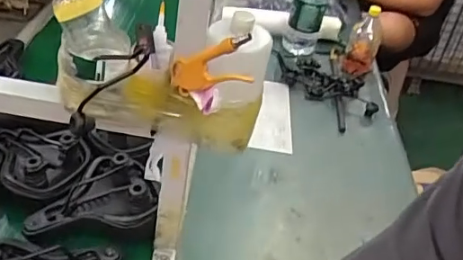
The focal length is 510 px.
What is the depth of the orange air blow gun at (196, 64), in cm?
70.0
